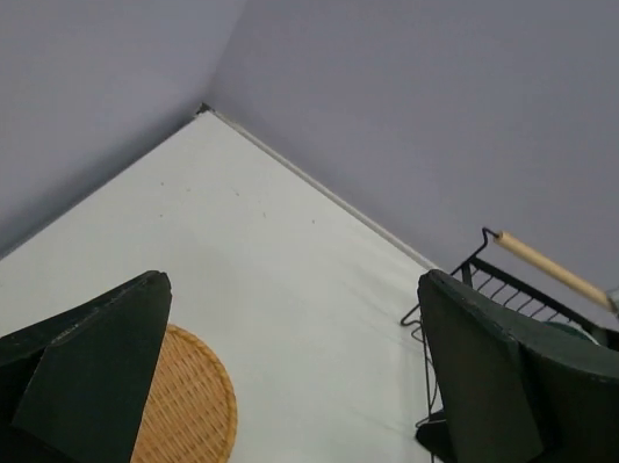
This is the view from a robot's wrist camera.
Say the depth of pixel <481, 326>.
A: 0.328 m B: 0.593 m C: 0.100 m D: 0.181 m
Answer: C
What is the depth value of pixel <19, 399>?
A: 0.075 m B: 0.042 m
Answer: A
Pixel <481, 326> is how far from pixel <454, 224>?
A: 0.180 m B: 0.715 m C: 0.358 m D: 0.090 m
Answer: B
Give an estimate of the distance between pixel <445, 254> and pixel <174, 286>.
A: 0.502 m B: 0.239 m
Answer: A
